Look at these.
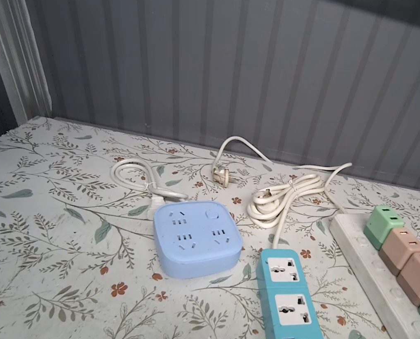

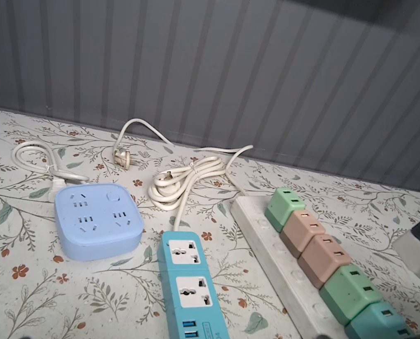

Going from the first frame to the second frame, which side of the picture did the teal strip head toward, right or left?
left
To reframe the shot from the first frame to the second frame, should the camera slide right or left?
right
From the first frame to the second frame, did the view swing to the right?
yes
